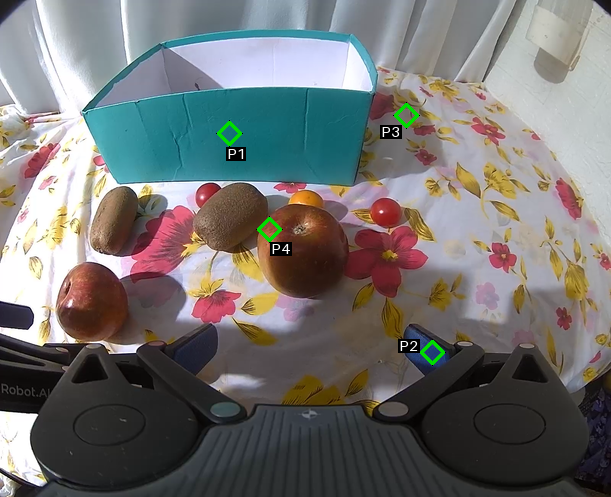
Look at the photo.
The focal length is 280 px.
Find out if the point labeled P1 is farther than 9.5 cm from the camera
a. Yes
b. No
a.

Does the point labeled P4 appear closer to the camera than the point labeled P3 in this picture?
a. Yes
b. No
a.

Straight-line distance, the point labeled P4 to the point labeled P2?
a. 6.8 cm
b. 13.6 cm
b.

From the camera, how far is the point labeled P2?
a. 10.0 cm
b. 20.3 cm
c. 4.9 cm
a.

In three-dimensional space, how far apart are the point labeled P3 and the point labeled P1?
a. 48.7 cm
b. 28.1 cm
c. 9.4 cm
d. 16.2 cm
b.

